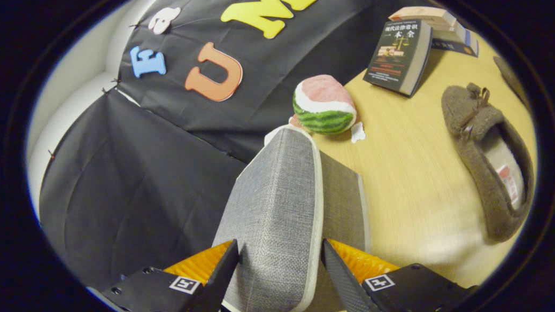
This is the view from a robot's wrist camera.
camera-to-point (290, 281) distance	8.6 cm
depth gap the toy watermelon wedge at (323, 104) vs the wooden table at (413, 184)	18.1 cm
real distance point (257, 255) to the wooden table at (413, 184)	21.7 cm
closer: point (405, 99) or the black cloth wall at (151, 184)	Point (405, 99)
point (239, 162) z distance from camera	105.4 cm
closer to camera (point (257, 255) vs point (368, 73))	Point (257, 255)
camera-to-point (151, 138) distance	85.4 cm
